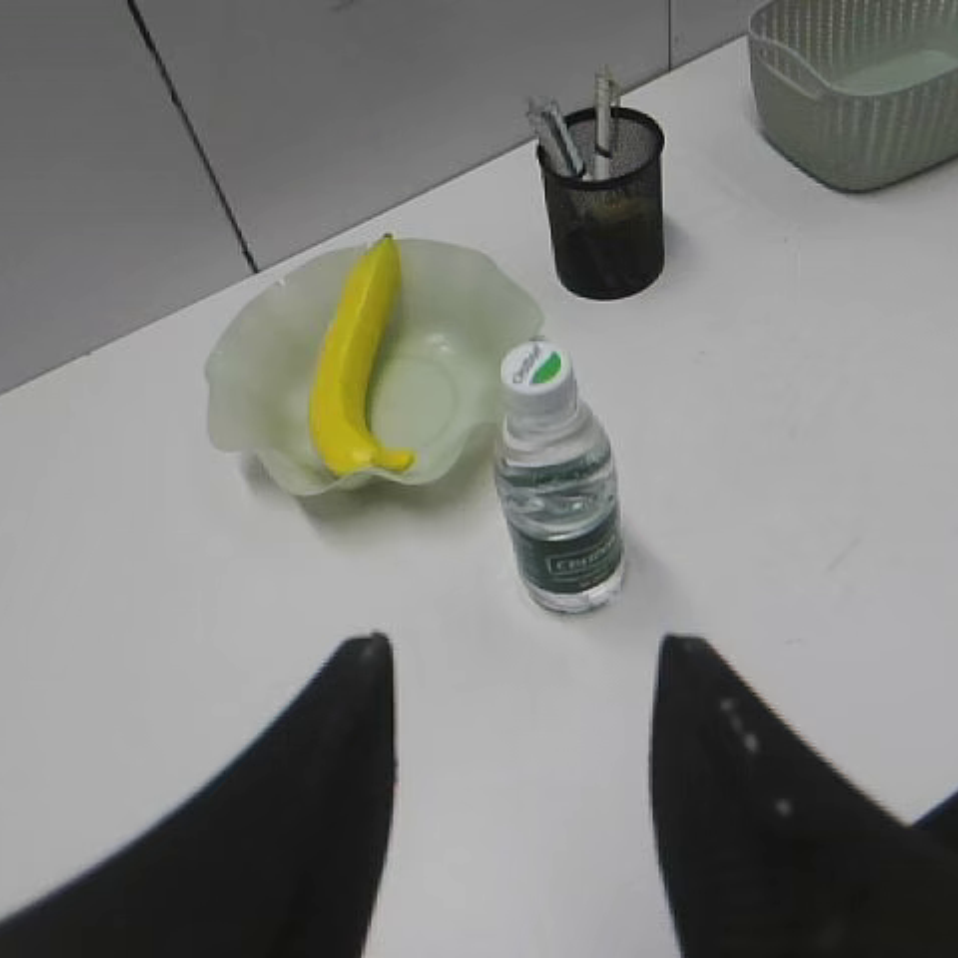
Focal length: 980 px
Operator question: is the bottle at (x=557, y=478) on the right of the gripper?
yep
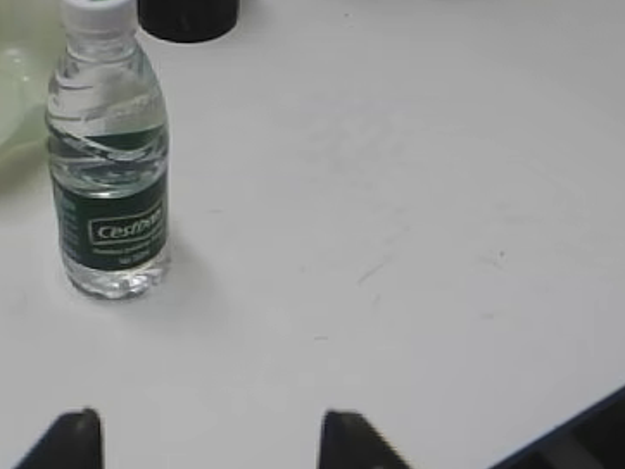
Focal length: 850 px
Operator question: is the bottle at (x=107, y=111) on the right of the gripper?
nope
